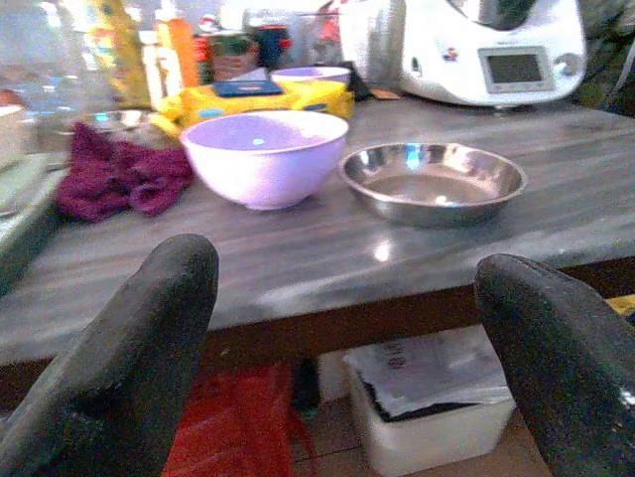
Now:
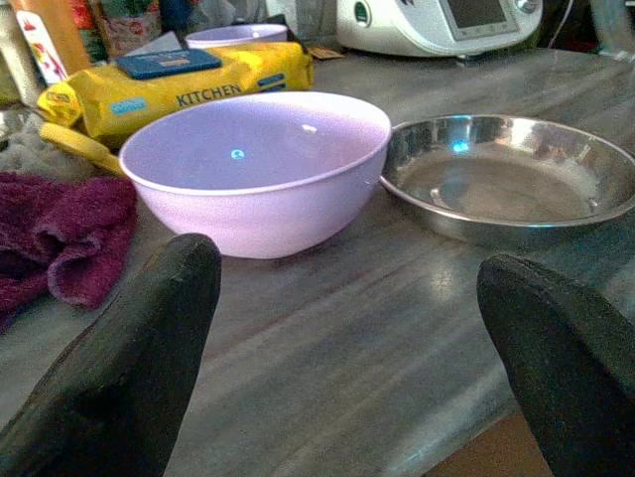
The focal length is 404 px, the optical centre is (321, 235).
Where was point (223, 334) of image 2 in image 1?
[213, 236]
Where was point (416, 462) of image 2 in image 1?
[281, 302]
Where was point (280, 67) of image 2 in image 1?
[325, 98]
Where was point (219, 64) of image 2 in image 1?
[281, 92]
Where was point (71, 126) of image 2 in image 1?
[173, 121]
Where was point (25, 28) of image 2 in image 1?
[161, 58]
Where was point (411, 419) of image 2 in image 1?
[287, 283]
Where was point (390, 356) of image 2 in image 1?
[296, 259]
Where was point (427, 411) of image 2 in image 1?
[298, 282]
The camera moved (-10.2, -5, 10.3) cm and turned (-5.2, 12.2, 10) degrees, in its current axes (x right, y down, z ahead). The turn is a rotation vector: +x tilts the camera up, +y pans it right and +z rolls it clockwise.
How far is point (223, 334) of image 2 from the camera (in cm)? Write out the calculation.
Same point in image 1: (213, 236)
Lens distortion: small
With the camera's turn undone = (213, 236) rotated by (5.2, -12.2, -10) degrees = (112, 226)
Parallax in x = 112 − 223 = -111 px
Pixels from centre = 112 − 321 = -209 px
Depth = (focal length × move right − pixels from centre × move ahead) / parallax = (404 × (-10.2) − (-209) × 10.3) / (-111) = (-4120.8 − (-2152.7)) / (-111) = -1968.1 / (-111) = 17.7 cm
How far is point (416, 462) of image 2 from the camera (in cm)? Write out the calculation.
Same point in image 1: (281, 302)
Lens distortion: small
With the camera's turn undone = (281, 302) rotated by (5.2, -12.2, -10) degrees = (202, 281)
Parallax in x = 202 − 416 = -214 px
Pixels from centre = 202 − 321 = -119 px
Depth = (focal length × move right − pixels from centre × move ahead) / parallax = (404 × (-10.2) − (-119) × 10.3) / (-214) = (-4120.8 − (-1225.7)) / (-214) = -2895.1 / (-214) = 13.5 cm
